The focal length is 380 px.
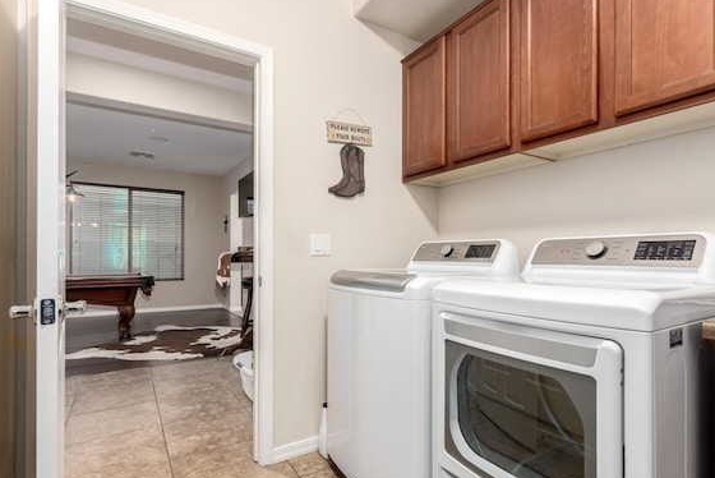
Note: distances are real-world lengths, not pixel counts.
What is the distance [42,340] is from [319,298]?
4.23 ft

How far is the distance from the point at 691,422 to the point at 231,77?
372cm

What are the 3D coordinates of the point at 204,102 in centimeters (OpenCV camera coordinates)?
(-139, -124, 356)

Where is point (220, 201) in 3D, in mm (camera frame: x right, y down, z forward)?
(-2695, -738, 7644)

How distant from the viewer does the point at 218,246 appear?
24.8 ft

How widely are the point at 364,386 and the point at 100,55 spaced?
3236mm

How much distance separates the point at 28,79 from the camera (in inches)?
55.9

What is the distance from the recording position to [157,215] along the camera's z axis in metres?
7.19

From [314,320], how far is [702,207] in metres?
1.78

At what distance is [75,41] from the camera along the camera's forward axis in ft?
9.31

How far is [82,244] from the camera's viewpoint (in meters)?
6.68

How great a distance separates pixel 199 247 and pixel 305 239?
6018mm

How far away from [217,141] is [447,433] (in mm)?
5099

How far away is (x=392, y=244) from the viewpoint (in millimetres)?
2383

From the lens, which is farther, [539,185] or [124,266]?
[124,266]

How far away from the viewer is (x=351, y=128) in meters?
2.24

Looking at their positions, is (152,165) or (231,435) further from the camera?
(152,165)

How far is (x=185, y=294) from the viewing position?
725cm

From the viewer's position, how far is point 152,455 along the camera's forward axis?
6.64ft

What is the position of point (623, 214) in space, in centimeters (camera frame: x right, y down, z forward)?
(117, -11, 165)

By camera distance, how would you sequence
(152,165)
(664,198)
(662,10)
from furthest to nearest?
(152,165) → (664,198) → (662,10)

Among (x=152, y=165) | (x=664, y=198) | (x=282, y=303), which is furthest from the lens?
(x=152, y=165)

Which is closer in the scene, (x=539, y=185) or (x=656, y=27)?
(x=656, y=27)
